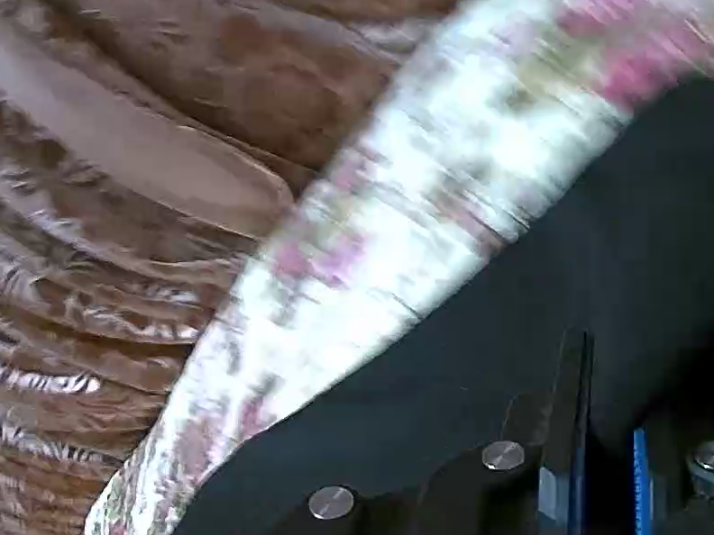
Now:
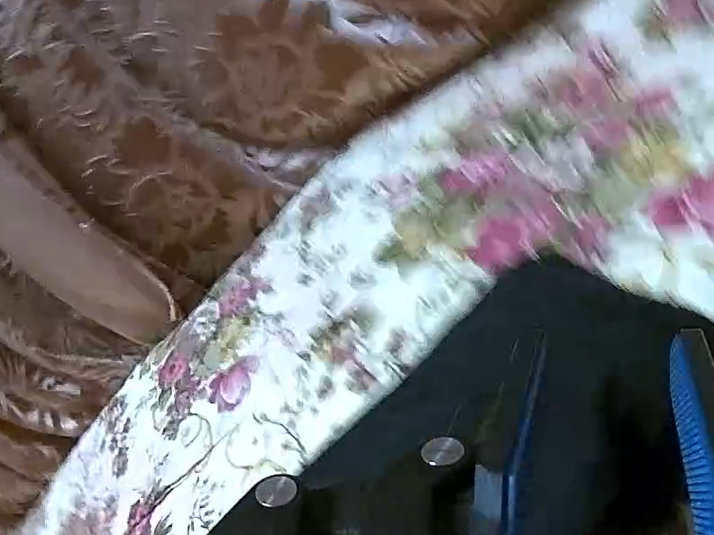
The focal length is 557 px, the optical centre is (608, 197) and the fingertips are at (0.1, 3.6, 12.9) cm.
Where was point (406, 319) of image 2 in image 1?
[530, 166]
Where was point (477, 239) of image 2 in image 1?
[608, 75]
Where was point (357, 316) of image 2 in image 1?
[476, 171]
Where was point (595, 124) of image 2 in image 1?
out of view
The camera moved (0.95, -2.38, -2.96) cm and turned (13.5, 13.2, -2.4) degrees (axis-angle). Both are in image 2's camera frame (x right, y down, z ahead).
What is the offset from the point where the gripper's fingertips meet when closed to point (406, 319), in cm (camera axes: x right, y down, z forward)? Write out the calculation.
Match in image 1: (530, 166)
Lens distortion: too large to triangulate
Depth by eye ≈ 30.0 cm
Right of the camera ≈ -11.7 cm
Down from the camera ≈ 7.0 cm
From the fingertips = (right, down, depth) − fingertips = (-11.7, 7.0, 30.0) − (0.1, 3.6, 12.9) = (-11.8, 3.4, 17.1) cm
Would the fingertips close on that exact spot? no
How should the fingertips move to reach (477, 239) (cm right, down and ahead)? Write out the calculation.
Match in image 1: (608, 75)
Lens distortion: too large to triangulate
Depth by eye ≈ 32.9 cm
Right of the camera ≈ -7.9 cm
Down from the camera ≈ 2.5 cm
From the fingertips = (right, down, depth) − fingertips = (-7.9, 2.5, 32.9) − (0.1, 3.6, 12.9) = (-8.0, -1.1, 20.0) cm
Would the fingertips close on that exact spot? no
